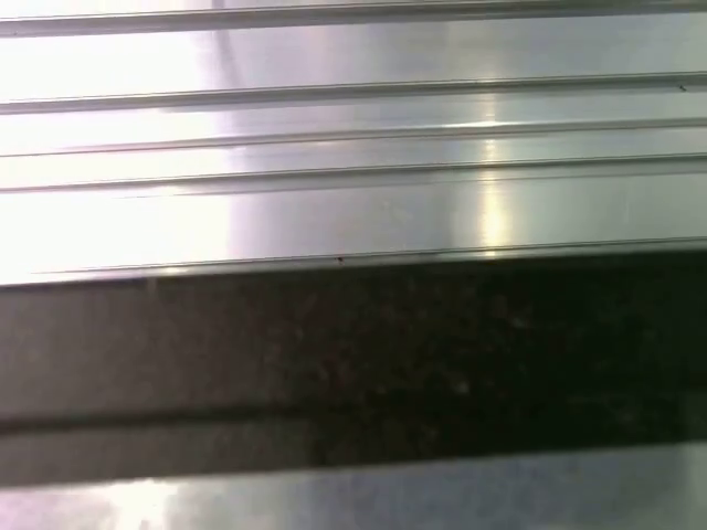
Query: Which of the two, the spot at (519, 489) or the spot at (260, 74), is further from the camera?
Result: I'd go with the spot at (260, 74).
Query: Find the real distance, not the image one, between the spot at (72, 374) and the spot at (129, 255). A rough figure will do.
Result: Estimated: 0.05 m.
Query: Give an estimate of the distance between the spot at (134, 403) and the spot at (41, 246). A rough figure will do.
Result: Looks like 0.08 m.
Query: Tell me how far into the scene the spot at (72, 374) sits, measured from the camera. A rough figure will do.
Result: I'd say 0.17 m.
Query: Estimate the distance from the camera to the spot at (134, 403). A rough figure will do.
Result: That's 0.17 m.
